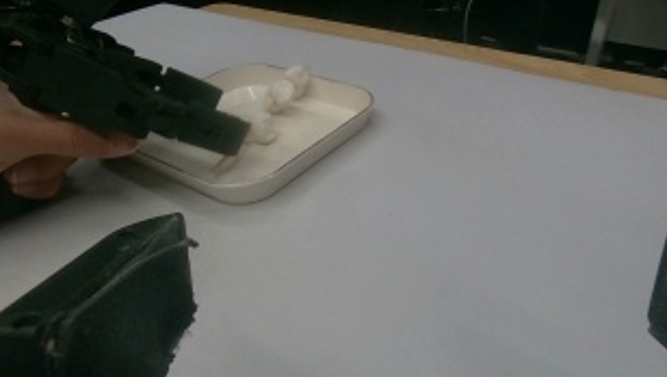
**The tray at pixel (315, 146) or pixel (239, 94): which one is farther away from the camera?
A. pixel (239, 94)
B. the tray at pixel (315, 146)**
A

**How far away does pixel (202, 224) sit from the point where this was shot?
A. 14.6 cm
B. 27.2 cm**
B

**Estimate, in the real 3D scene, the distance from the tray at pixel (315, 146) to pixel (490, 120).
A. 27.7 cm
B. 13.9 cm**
B

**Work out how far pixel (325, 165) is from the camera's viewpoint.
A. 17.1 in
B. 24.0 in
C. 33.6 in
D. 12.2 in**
D

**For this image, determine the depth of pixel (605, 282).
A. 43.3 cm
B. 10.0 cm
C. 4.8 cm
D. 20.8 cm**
D

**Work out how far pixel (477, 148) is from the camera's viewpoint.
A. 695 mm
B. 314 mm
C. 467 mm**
B

